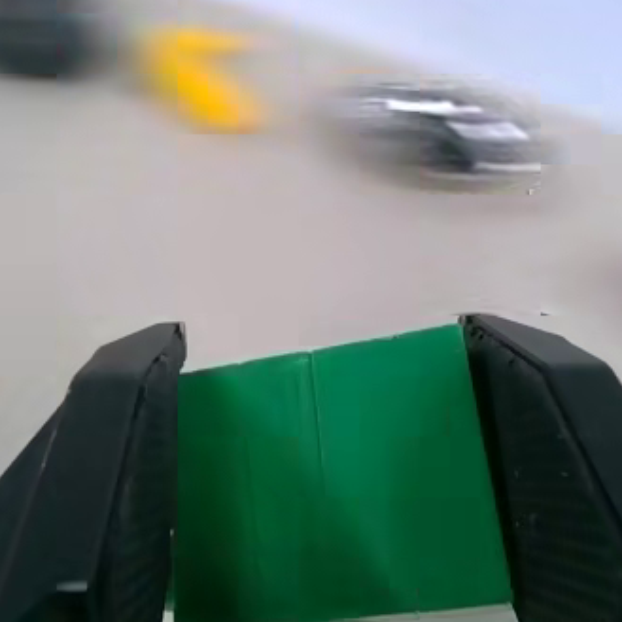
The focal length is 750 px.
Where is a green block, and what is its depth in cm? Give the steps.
Position in the image: (337, 486)
Edge pixels: (315, 350), (345, 621)
Size in the image = sqrt((345 - 315)**2 + (621 - 350)**2) = 273 px
Physical size ~ 3.2 cm
Depth = focal length * physical size / size in the image = 750 * 3.2 / 273 = 8.8 cm
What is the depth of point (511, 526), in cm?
8.1
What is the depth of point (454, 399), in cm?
8.8
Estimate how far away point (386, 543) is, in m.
0.083
